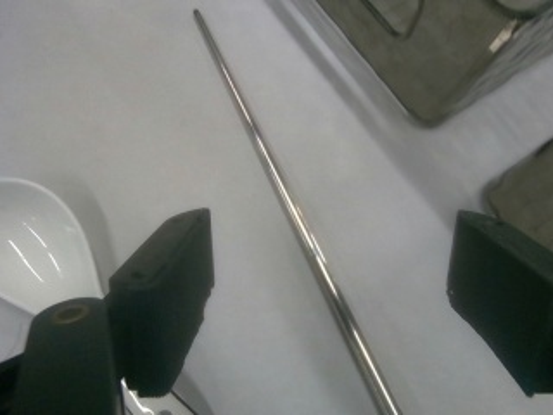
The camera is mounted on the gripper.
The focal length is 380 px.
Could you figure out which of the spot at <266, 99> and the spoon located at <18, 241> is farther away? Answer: spot at <266, 99>
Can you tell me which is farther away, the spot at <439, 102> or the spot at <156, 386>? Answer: spot at <439, 102>
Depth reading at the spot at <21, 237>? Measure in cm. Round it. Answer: 16
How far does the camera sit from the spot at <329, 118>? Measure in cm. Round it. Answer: 19
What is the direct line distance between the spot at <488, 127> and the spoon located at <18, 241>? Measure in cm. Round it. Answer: 22
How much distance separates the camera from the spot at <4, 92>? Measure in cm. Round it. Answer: 19
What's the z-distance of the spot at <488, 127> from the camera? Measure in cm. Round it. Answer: 19
